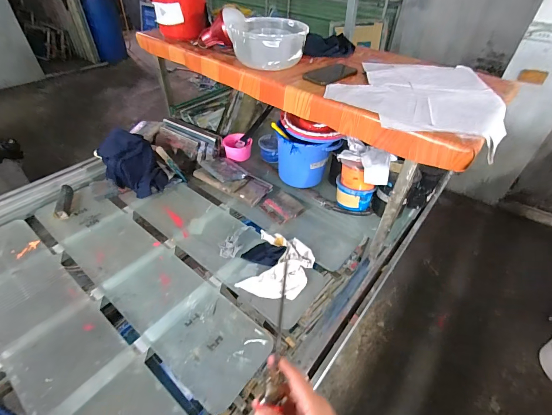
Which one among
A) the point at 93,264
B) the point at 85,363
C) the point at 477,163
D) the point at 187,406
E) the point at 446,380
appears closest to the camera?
the point at 85,363

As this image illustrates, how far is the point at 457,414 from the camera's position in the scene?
1314mm

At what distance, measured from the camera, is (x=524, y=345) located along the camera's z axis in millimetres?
1536

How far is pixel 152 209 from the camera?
1.042 meters

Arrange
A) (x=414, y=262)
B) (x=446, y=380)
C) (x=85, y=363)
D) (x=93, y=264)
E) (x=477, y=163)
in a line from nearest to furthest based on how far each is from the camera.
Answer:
(x=85, y=363), (x=93, y=264), (x=446, y=380), (x=414, y=262), (x=477, y=163)

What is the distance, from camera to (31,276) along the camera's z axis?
2.656 ft

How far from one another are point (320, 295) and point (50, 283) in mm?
957

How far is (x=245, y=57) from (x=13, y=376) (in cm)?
96.1

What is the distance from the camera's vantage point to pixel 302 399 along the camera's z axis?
36.0 centimetres

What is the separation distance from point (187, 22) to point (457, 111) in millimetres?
926

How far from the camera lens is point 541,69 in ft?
5.618

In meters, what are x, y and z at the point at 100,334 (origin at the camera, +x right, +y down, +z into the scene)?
(-0.425, 0.306, 0.704)

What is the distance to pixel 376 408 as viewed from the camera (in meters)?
1.397

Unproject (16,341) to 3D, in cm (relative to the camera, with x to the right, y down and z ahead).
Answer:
(-61.7, 31.8, 68.9)

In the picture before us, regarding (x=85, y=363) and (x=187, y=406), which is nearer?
(x=85, y=363)

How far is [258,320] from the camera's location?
75.0 centimetres

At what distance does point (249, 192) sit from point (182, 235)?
0.883 feet

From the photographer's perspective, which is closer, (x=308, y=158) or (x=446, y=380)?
(x=308, y=158)

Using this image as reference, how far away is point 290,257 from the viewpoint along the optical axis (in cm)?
86.3

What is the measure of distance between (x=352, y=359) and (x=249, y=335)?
1027 mm

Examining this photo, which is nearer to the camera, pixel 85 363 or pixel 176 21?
pixel 85 363

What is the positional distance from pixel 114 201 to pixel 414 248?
6.021 ft

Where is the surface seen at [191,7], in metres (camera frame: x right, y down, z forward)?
(-0.294, -0.690, 1.003)
